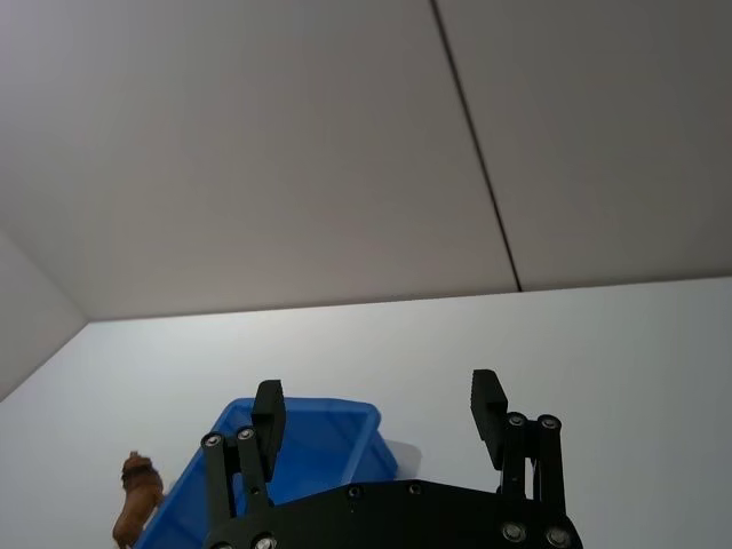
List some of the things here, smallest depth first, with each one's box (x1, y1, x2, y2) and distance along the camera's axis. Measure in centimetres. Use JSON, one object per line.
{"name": "blue plastic bin", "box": [135, 398, 397, 549], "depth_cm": 43.8}
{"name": "brown lion figurine", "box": [112, 451, 164, 549], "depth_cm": 45.5}

